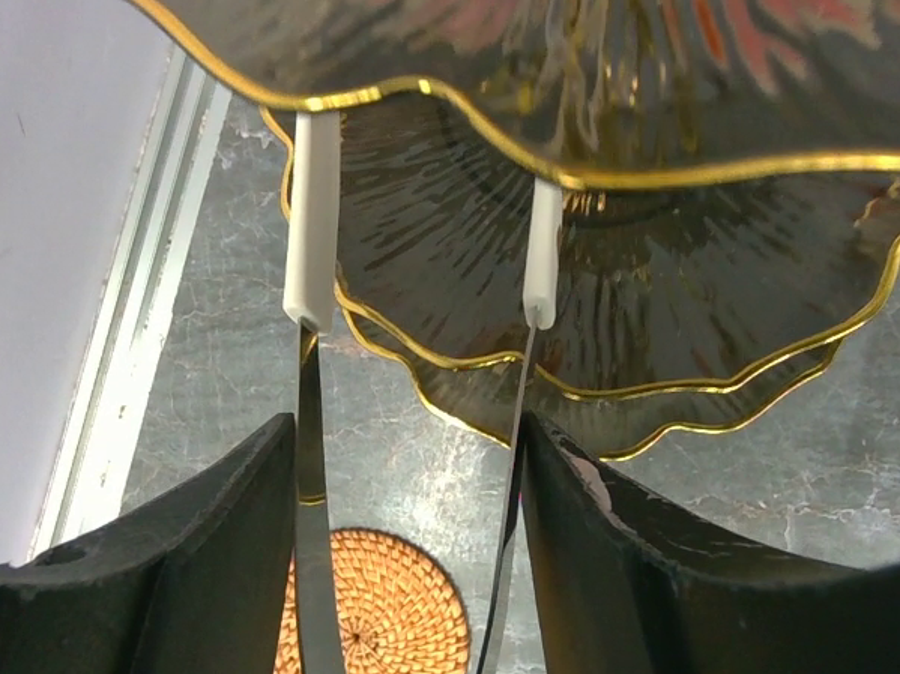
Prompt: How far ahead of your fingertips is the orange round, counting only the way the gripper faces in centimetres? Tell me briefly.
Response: Estimated 2.2 cm.

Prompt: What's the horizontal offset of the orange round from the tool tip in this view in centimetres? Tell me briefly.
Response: That's 0.6 cm left.

